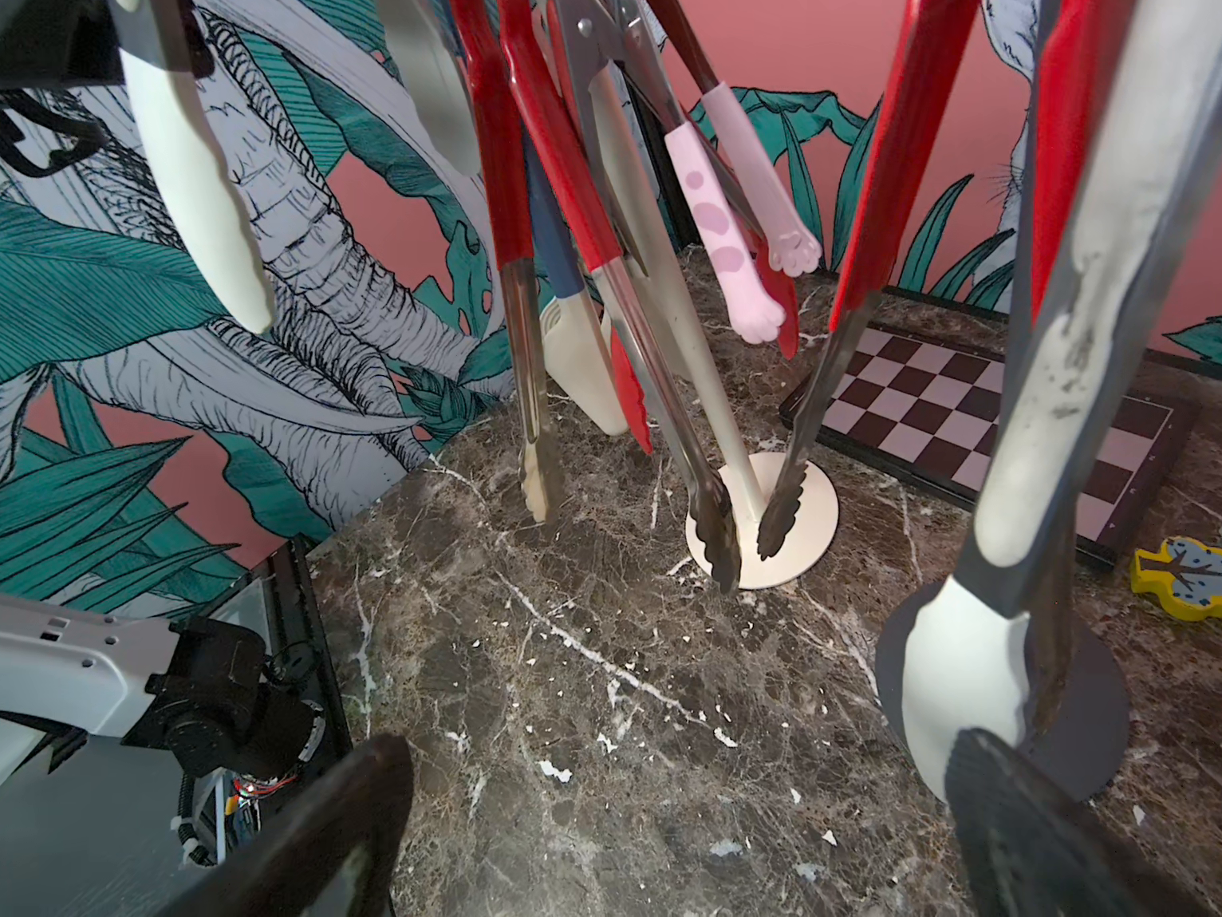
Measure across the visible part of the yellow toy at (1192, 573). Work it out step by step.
True size ≈ 5.0 cm
Endpoints: (1177, 617), (1203, 544)
Apparent size = √((1203 − 1177)² + (617 − 544)²) = 77 px
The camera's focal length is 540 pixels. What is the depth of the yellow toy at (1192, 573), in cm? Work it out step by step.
Depth = focal length × true size ÷ apparent size = 540 × 5.0 ÷ 77 = 35.1 cm
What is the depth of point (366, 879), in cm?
8.3
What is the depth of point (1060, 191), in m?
0.095
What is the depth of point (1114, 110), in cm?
8.4
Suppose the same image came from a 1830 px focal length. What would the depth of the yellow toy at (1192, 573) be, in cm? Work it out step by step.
Depth = focal length × true size ÷ apparent size = 1830 × 5.0 ÷ 77 = 118.8 cm
